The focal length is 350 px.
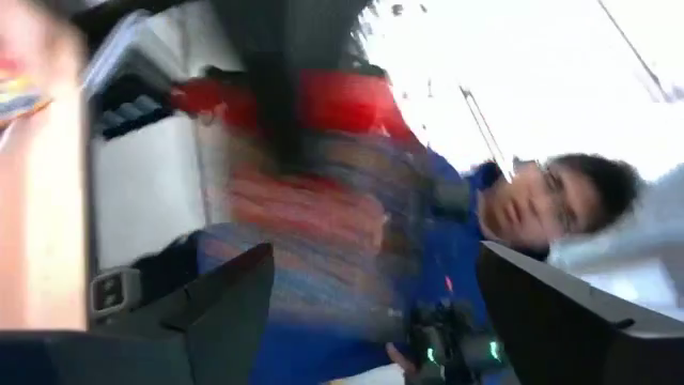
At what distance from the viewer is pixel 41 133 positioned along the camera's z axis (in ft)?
1.399

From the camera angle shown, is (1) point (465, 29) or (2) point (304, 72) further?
(1) point (465, 29)

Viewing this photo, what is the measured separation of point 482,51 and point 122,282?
3694 millimetres

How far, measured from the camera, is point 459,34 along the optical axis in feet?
11.231

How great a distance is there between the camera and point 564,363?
0.230ft

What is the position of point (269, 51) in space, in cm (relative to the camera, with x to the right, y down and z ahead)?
(-1.9, -3.6, 8.6)

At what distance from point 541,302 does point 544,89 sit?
3.440 meters

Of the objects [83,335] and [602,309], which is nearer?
[83,335]

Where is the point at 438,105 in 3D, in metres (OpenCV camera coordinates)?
(0.998, -0.966, 3.682)

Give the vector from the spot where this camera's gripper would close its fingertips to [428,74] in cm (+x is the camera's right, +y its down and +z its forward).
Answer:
(85.9, -129.2, 350.3)

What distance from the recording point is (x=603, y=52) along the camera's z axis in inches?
98.55

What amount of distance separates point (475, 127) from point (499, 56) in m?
0.696

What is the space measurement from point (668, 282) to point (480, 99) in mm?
2174

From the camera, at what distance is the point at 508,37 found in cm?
311.4

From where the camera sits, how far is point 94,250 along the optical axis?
0.442 m

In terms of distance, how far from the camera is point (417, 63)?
11.804 feet

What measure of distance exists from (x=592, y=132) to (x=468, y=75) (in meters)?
1.321

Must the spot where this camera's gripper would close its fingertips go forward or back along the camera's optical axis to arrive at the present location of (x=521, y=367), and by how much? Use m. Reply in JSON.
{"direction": "back", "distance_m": 0.025}

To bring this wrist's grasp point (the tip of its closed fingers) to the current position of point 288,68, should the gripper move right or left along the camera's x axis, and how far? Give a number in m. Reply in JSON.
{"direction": "left", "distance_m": 0.025}

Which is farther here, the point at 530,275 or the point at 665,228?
the point at 665,228

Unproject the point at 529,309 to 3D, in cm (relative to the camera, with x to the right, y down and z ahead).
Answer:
(4.3, 2.7, 8.0)

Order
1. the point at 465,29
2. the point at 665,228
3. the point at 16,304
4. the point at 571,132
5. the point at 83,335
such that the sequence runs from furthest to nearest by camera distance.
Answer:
the point at 465,29 → the point at 571,132 → the point at 665,228 → the point at 16,304 → the point at 83,335

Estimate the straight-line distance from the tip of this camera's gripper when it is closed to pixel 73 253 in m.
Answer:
0.455

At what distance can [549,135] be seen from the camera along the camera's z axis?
2923mm

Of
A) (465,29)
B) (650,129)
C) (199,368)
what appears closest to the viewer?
(199,368)

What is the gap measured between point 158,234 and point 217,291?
1952mm

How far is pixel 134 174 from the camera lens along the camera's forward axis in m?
1.749
